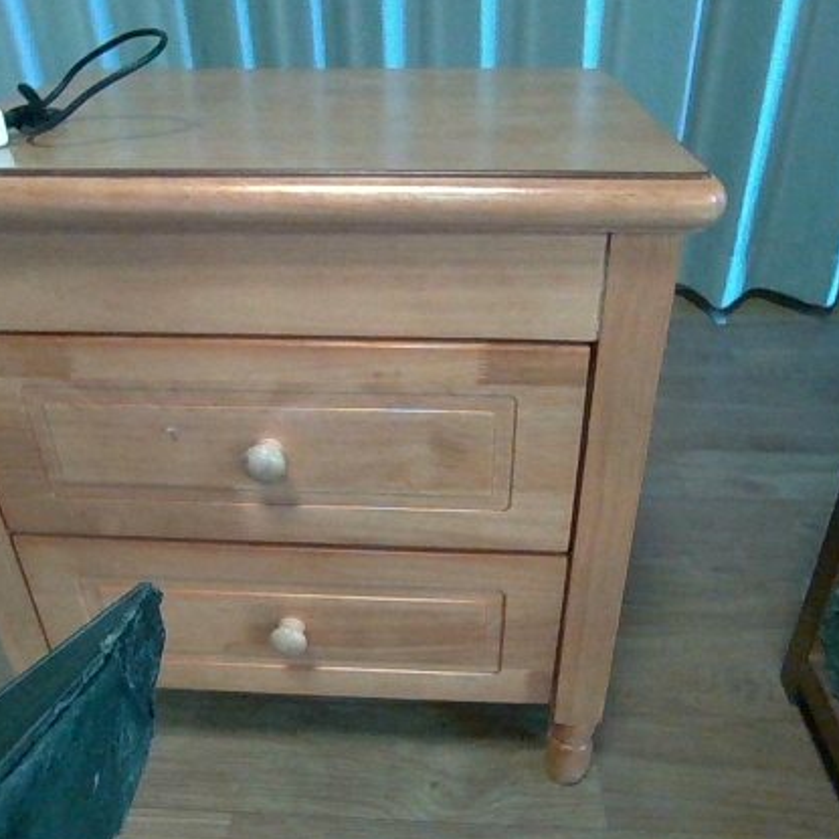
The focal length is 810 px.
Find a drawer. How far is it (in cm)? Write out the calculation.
Position in the image: (395, 623)
Opposite edges: (38, 610), (557, 630)
Span in pixels = √((557 - 38)² + (630 - 610)²) = 519 px
Physical span ≈ 36.8 cm
Distance = focal length × physical span / span in pixels = 810 × 36.8 / 519 = 57.4 cm
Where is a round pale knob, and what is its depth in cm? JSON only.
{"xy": [292, 633], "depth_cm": 54.8}
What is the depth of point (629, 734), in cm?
69.1
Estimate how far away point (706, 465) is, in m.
1.03
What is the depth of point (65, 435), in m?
0.49
